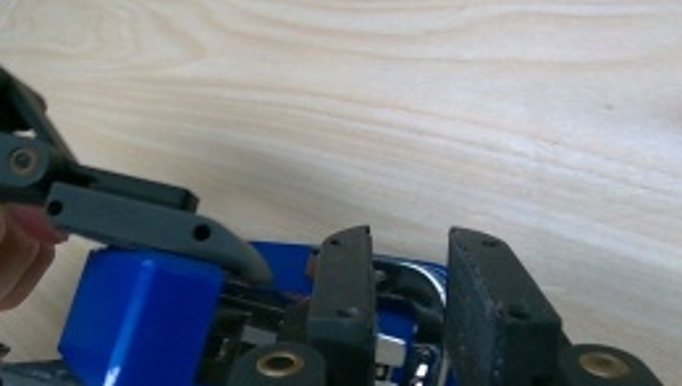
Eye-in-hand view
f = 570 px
Guess how far the spot at pixel (161, 258) is from the lens. In centimetres, please. Roughly is fine. Digits only.
10
What's the depth to the spot at pixel (321, 59)? In centimetres, please. Roughly is fine. Digits only.
22
distance camera the spot at pixel (114, 303)
In centimetres, please. Roughly is fine. Digits only.
10
